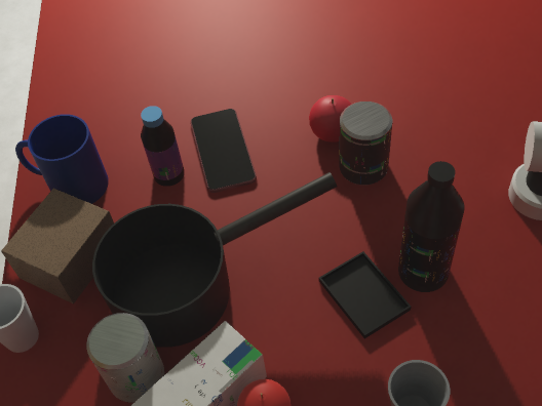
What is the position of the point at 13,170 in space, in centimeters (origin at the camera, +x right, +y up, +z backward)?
(-68.9, 8.7, -200.0)

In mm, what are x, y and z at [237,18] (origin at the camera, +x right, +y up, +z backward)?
(-61, 336, -1369)

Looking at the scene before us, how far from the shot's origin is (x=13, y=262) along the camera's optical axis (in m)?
1.02

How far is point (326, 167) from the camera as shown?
114.9 cm

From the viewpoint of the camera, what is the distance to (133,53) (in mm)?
1334

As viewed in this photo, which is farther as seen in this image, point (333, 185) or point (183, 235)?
point (183, 235)

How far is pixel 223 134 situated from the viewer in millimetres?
1193

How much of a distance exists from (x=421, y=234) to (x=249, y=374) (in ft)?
0.88

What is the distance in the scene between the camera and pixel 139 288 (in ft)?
3.41

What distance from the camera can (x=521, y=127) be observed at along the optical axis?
46.00 inches

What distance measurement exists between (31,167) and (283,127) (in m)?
0.40

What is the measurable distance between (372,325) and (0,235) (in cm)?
121.2

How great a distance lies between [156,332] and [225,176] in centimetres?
29.1

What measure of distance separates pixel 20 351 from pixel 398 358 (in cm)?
50.1

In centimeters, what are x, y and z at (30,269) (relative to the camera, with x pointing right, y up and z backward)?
(-32.6, -9.0, -100.9)

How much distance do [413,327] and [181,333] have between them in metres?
0.30

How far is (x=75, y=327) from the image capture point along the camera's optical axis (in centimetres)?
101.5

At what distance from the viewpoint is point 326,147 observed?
1.17 m

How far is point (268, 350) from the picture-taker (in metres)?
0.97
